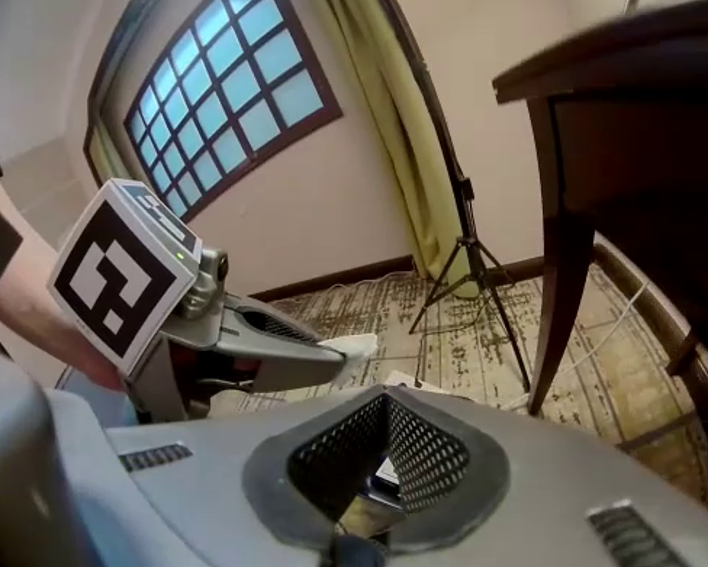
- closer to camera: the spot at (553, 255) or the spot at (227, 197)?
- The spot at (553, 255) is closer.
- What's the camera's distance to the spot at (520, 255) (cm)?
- Around 76.8 centimeters.
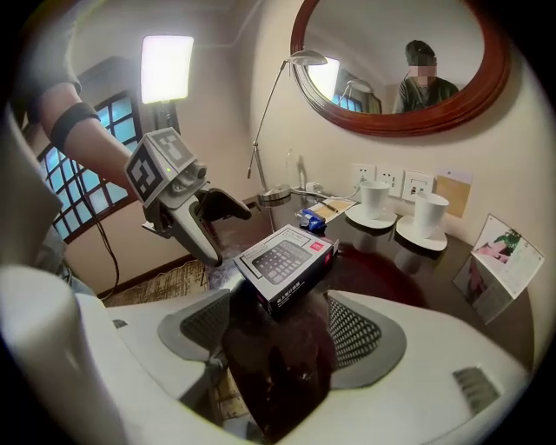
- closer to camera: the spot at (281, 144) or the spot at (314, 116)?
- The spot at (314, 116) is closer.
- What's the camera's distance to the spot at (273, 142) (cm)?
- Around 81.2 centimeters.
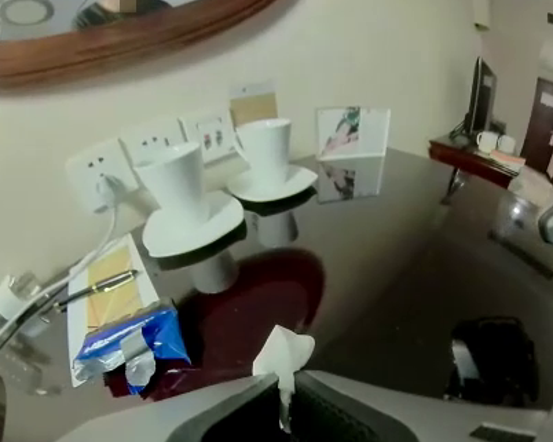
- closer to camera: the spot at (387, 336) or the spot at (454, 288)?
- The spot at (387, 336) is closer.
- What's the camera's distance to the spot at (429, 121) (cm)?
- Around 88.8 centimeters.
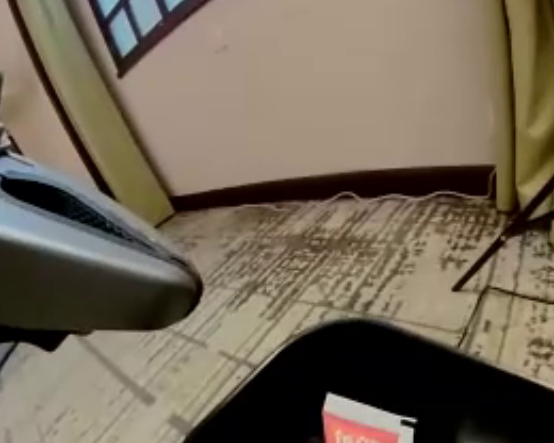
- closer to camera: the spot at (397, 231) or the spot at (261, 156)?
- The spot at (397, 231) is closer.
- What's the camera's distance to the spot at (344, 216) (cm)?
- Around 114.0 centimeters.
